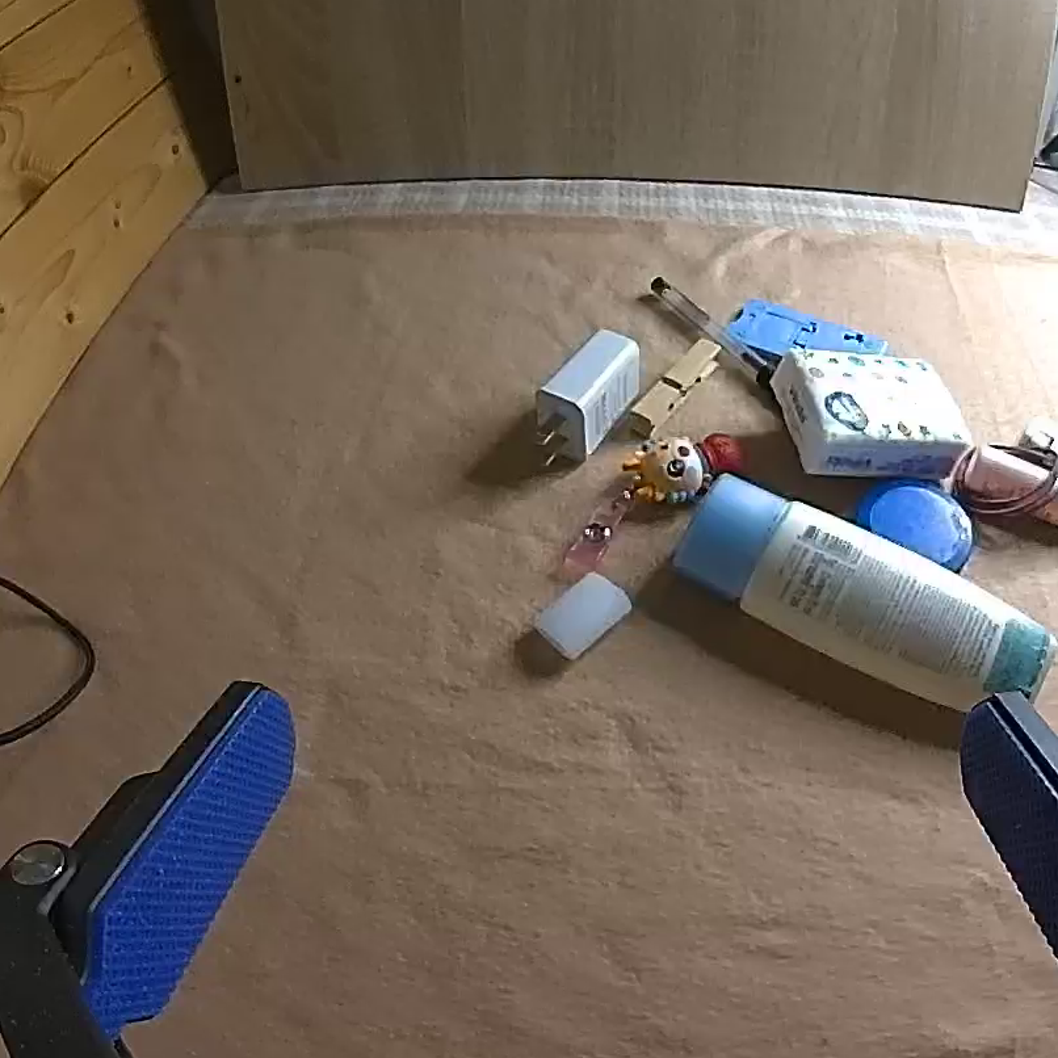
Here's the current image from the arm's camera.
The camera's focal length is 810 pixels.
The camera depth at the lotion bottle is 272 millimetres.
The camera depth at the tissue pack is 318 millimetres.
The camera depth at the blue round tin is 309 millimetres.
The camera depth at the tan cloth is 219 millimetres.
The camera depth at the small white cap is 287 millimetres.
The camera depth at the white charger is 328 millimetres.
The width across the white charger works out to 35 millimetres.
